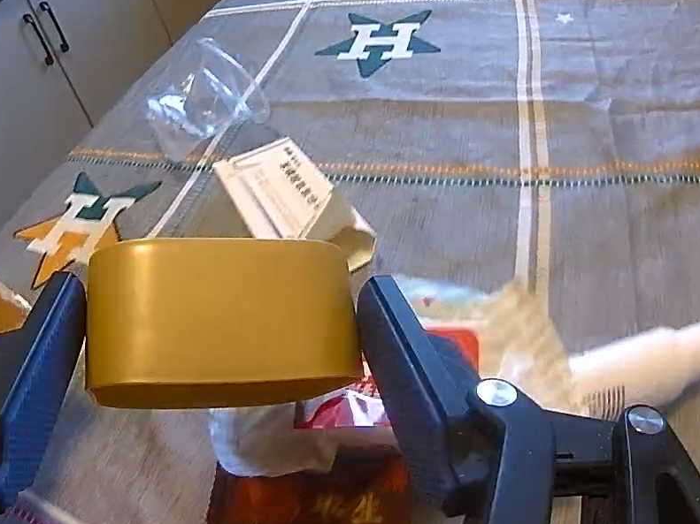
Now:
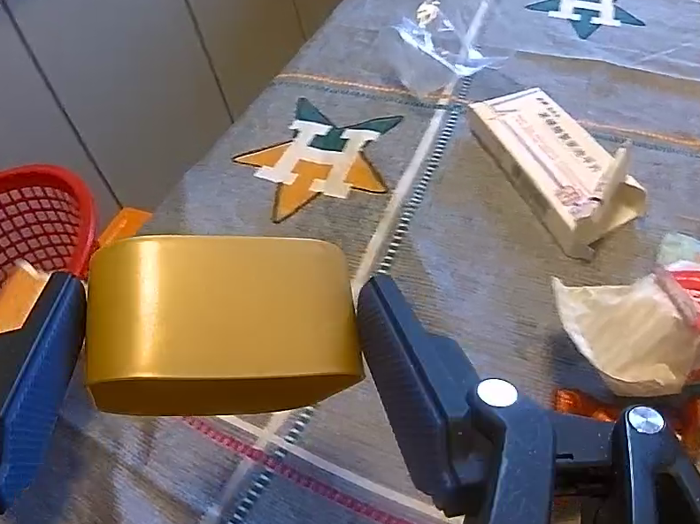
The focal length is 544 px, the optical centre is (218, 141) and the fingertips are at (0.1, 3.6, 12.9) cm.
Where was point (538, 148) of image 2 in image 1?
[269, 200]
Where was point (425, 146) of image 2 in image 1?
[173, 208]
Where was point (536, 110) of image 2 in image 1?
[279, 161]
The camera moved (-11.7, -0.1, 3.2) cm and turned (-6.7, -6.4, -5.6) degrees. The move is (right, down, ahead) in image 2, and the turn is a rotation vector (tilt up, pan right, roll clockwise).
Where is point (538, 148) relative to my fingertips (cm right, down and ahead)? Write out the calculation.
Same point in image 1: (269, 200)
Lens distortion: too large to triangulate
Estimated depth: about 26.2 cm
Right of the camera: about 17.6 cm
Down from the camera: about 0.4 cm
Offset = (right, down, depth) - fingertips = (17.6, 0.4, 26.2) - (0.1, 3.6, 12.9) = (17.5, -3.2, 13.3) cm
Would the fingertips close on that exact spot? no
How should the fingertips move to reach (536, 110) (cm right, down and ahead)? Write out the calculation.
Same point in image 1: (279, 161)
Lens distortion: too large to triangulate
Estimated depth: about 28.3 cm
Right of the camera: about 18.9 cm
Down from the camera: about -1.9 cm
Offset = (right, down, depth) - fingertips = (18.9, -1.9, 28.3) - (0.1, 3.6, 12.9) = (18.8, -5.5, 15.4) cm
Would the fingertips close on that exact spot? no
